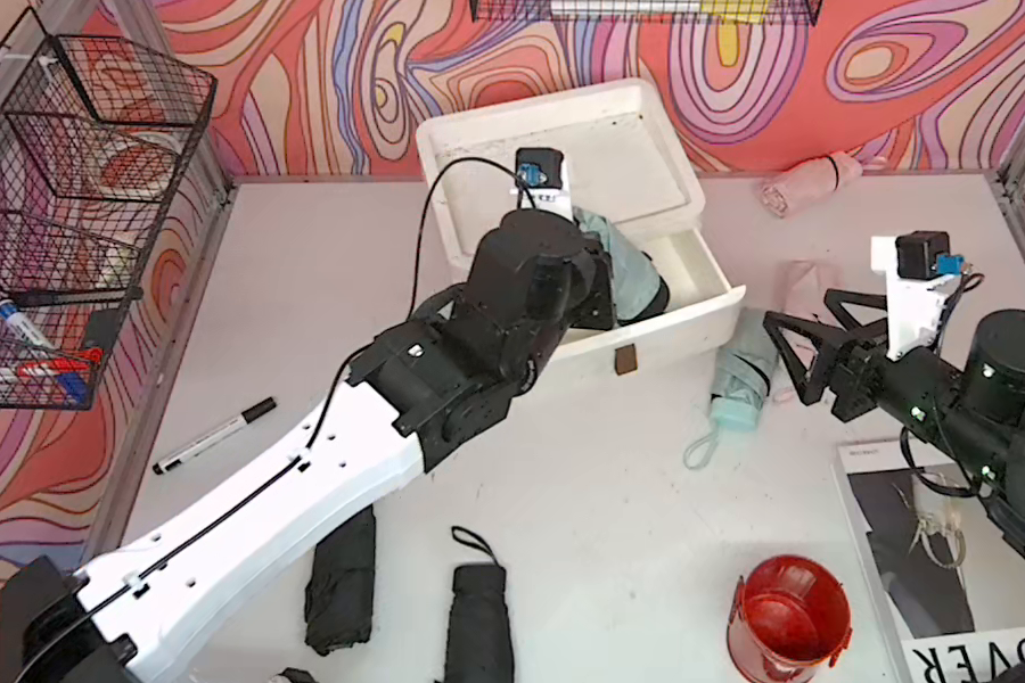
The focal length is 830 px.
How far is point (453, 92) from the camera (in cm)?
115.8
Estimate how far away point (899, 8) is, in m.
1.07
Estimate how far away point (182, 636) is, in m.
0.41
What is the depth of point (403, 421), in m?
0.49
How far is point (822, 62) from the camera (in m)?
1.13
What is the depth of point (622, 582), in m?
0.86
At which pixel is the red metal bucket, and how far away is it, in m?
(792, 617), 0.824 m
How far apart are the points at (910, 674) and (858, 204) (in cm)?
64.6
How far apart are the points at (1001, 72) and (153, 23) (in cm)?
111.1
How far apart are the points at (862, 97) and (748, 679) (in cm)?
76.1
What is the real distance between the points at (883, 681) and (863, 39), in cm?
76.1
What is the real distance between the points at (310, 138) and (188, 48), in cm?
19.9
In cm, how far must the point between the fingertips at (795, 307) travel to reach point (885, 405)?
11.7
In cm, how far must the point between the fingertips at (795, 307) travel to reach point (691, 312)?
13.0
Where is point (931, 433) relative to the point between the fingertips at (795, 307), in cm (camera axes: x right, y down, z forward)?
7.2, 8.5, -10.1
